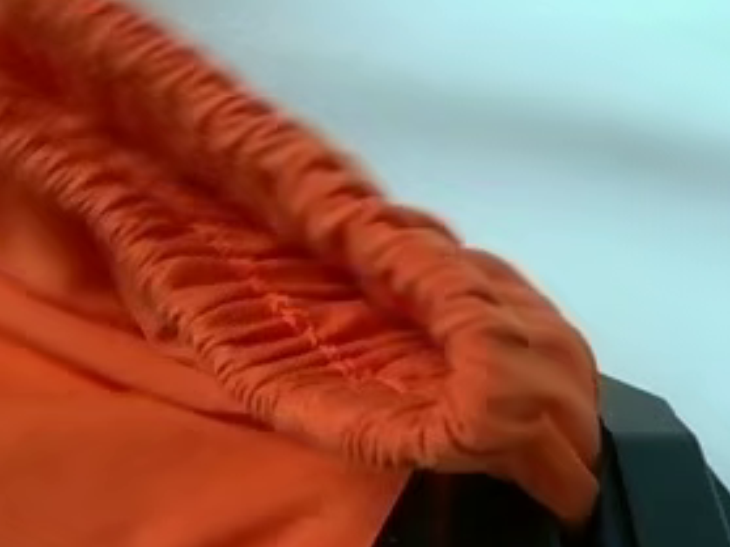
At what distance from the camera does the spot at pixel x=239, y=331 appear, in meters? 0.081
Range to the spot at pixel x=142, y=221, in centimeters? 8.8
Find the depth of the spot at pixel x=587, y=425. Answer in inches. 2.8
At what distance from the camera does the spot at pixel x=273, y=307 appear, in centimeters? 8.0
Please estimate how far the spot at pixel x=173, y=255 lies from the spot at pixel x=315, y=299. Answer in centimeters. 1.4
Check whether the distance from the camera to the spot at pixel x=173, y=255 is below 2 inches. no
